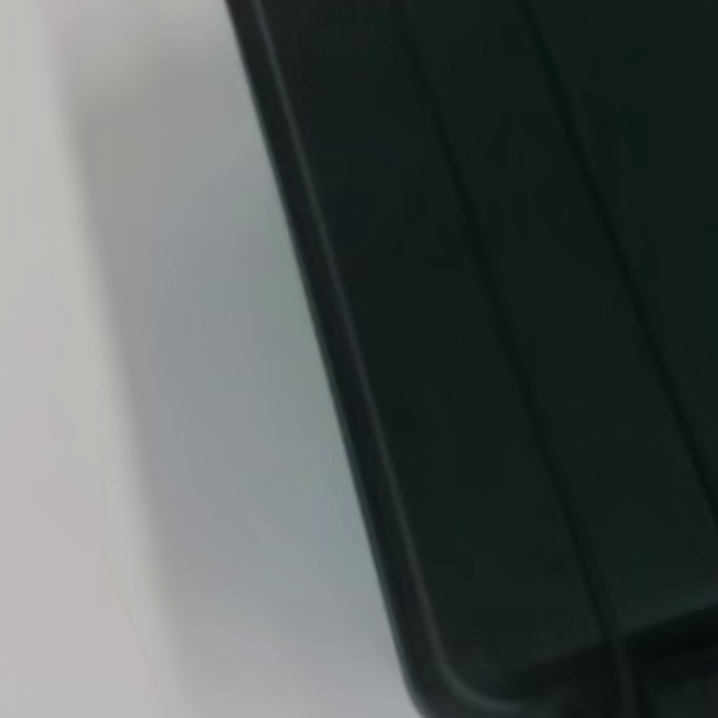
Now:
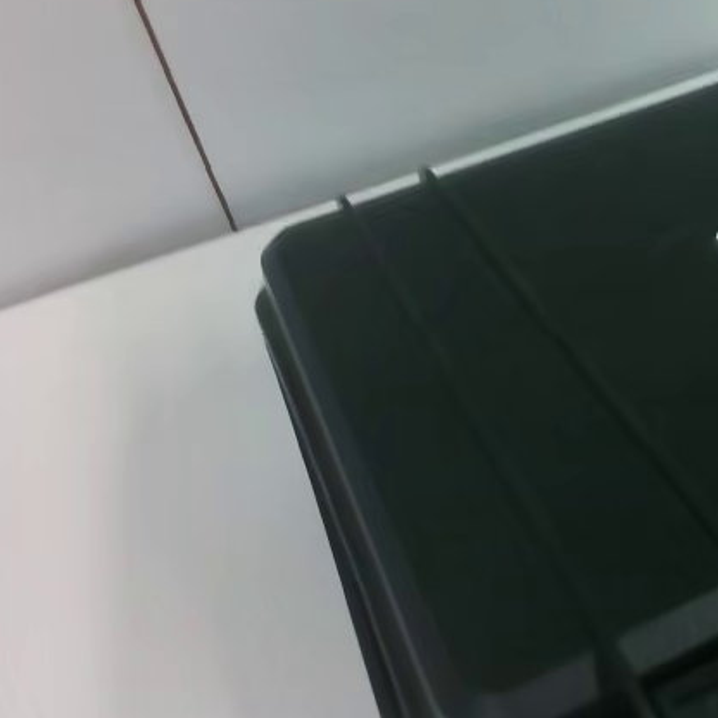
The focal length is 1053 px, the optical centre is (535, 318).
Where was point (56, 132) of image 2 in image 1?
out of view
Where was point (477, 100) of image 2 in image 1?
out of view
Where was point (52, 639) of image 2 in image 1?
out of view
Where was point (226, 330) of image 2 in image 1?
[173, 10]
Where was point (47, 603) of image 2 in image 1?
out of view
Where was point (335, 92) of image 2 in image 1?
out of view
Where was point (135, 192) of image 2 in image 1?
out of view
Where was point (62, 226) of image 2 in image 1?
out of view
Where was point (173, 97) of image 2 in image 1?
out of view
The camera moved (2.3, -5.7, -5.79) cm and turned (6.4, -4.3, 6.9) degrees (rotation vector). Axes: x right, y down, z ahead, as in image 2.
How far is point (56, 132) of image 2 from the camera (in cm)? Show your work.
In image 1: out of view, so can't triangulate
Estimated depth ≈ 41.2 cm
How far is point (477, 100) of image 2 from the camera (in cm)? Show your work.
In image 1: out of view, so can't triangulate
Estimated depth ≈ 49.5 cm
